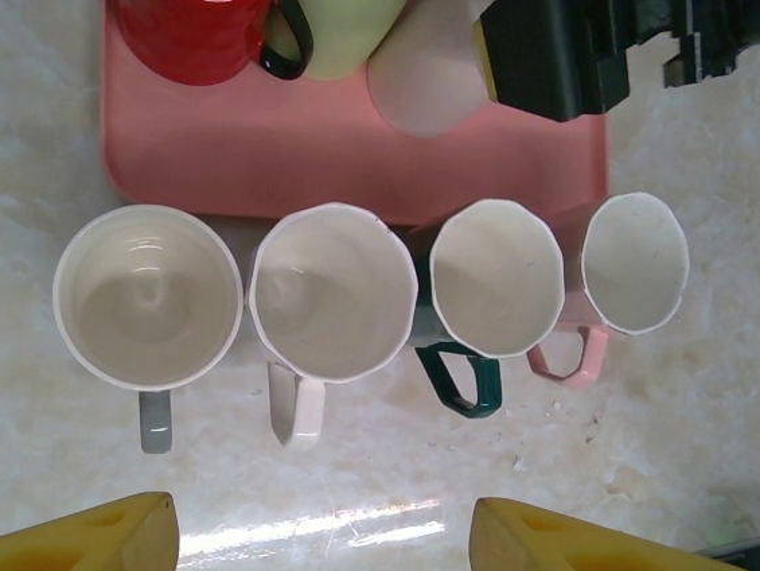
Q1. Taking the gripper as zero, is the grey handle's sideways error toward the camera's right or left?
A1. left

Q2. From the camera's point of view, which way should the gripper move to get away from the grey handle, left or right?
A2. right

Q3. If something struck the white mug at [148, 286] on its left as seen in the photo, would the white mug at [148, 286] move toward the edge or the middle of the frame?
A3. the middle

